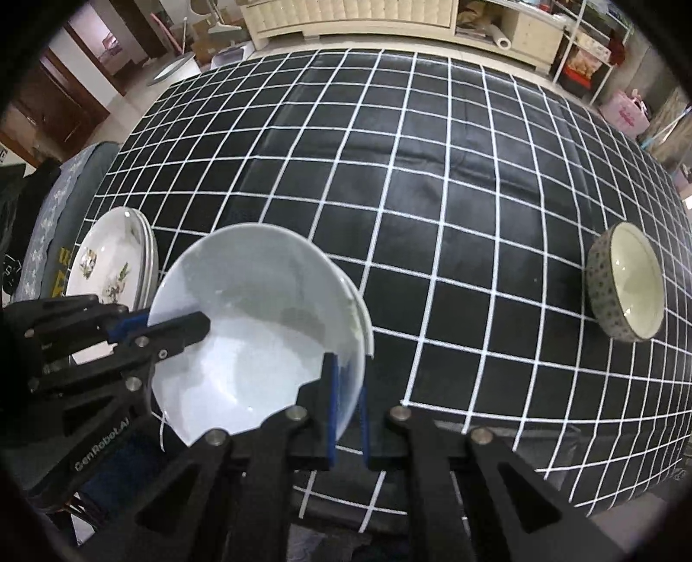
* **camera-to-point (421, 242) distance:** 19.7 cm
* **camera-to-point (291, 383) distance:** 13.5 cm
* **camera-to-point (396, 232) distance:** 20.1 cm
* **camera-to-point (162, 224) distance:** 23.8 cm
